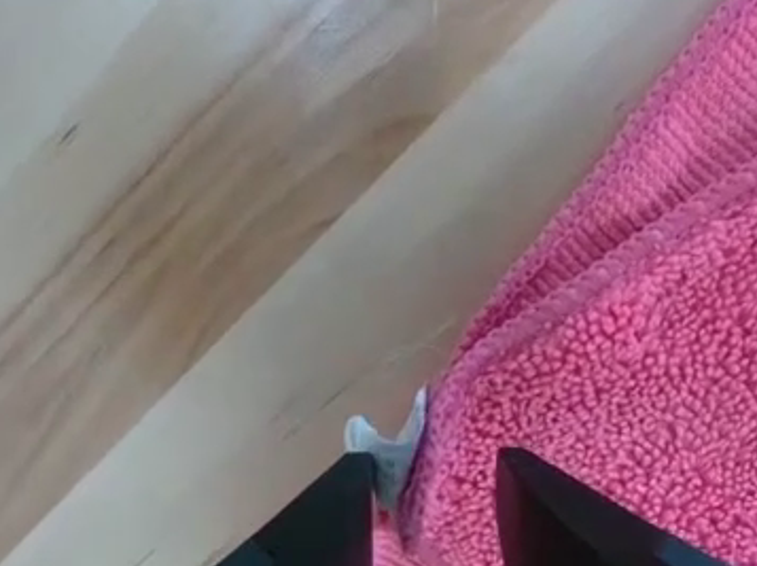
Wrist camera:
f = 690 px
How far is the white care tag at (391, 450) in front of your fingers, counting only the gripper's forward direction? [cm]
Estimated 1.0 centimeters.

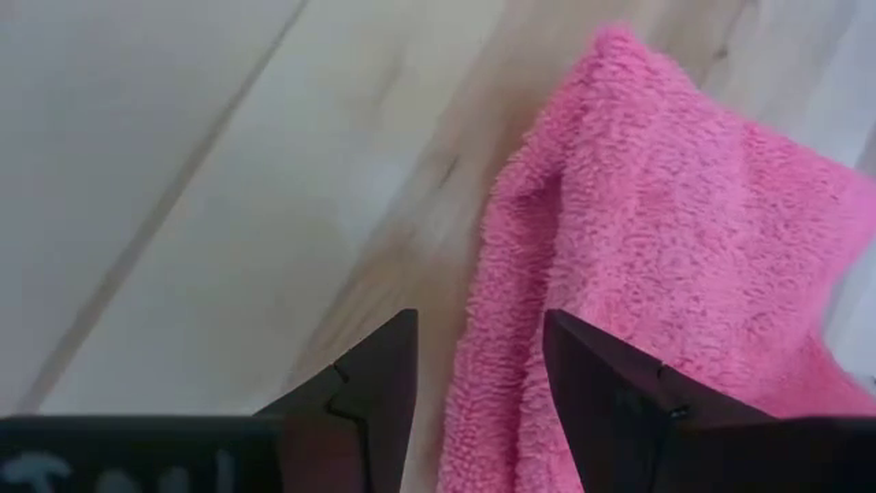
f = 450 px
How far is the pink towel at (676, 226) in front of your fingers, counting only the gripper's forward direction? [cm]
Estimated 2.8 centimeters.

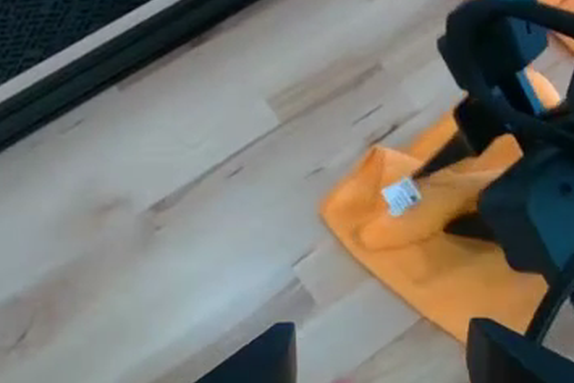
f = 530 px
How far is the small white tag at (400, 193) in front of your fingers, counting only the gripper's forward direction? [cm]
Estimated 25.2 centimeters.

